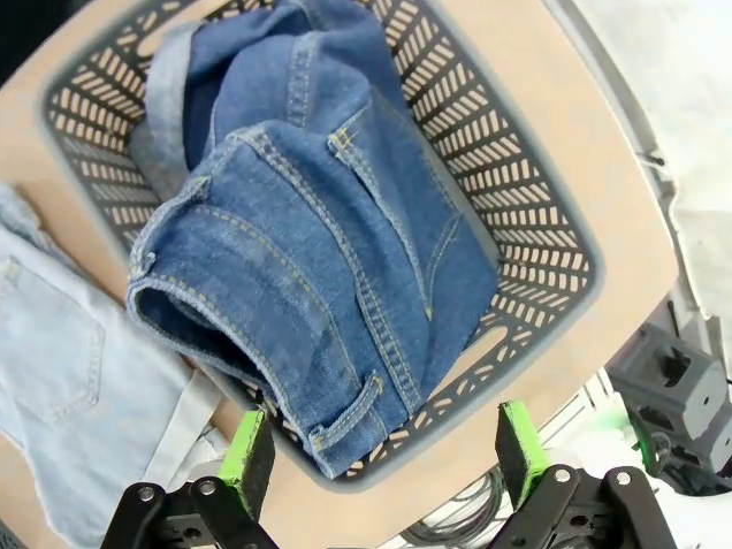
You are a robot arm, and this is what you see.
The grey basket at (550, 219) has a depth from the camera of 0.25 meters.
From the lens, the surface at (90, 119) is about 0.22 meters away.
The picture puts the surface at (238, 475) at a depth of 0.10 meters.
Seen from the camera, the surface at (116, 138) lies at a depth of 0.27 meters.
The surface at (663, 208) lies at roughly 1.44 meters from the camera.
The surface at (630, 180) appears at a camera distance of 0.38 meters.
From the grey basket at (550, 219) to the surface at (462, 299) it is 0.09 meters.
